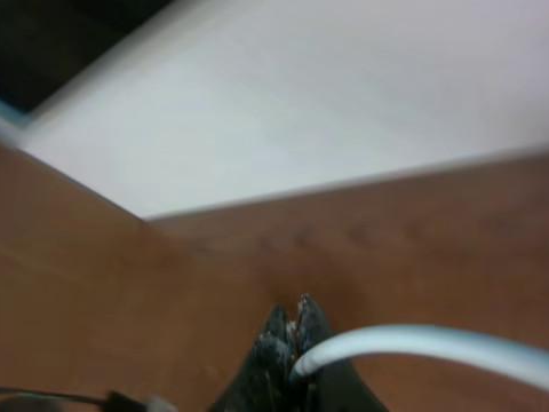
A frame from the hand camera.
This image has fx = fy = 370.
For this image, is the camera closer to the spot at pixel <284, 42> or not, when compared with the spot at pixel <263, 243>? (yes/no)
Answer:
Yes
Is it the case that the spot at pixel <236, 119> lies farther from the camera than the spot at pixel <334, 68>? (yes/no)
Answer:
Yes
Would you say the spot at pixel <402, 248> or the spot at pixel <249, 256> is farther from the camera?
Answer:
spot at pixel <249, 256>
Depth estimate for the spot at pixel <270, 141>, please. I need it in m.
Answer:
0.596
